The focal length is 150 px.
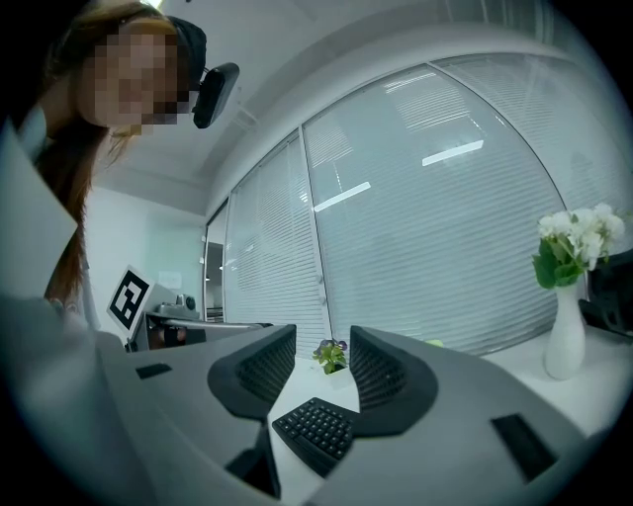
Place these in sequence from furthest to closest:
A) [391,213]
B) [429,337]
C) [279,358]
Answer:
1. [391,213]
2. [429,337]
3. [279,358]

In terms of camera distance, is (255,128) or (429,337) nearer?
(429,337)

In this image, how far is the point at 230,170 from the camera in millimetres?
1509

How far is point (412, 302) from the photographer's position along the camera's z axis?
0.433m

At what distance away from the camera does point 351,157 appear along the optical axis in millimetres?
649

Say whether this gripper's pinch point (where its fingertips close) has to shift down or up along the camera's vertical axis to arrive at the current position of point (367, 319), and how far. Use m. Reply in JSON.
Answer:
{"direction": "down", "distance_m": 0.201}

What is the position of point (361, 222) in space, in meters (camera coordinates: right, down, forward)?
(0.177, -0.116, 0.585)

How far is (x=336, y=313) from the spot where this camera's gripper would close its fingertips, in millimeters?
525

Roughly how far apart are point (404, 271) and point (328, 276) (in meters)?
0.299

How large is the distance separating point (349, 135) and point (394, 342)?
907 mm

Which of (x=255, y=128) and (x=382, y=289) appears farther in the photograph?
(x=255, y=128)

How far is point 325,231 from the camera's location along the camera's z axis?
2.216ft

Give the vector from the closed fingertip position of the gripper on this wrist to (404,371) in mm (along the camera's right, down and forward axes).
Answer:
(43, -3, -59)

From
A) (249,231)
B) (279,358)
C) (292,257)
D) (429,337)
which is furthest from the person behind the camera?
(249,231)

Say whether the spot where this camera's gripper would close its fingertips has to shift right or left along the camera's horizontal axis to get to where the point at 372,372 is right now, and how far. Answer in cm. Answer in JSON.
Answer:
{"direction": "right", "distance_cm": 3.8}

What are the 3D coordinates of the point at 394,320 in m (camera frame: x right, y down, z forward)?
(0.264, 0.240, 0.457)

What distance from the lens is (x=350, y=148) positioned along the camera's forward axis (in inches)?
25.88

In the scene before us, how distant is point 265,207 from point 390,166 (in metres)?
0.799

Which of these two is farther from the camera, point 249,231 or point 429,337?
point 249,231

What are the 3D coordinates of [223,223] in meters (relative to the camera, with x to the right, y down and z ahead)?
(-1.101, -0.321, 1.556)

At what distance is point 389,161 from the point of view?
1.765 feet

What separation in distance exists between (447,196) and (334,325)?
64.5cm

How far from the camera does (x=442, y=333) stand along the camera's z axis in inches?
13.92

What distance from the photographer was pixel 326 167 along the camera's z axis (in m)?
0.730

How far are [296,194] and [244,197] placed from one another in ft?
2.188

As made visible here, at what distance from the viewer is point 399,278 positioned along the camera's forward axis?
0.475m

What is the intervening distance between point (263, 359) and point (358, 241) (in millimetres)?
557
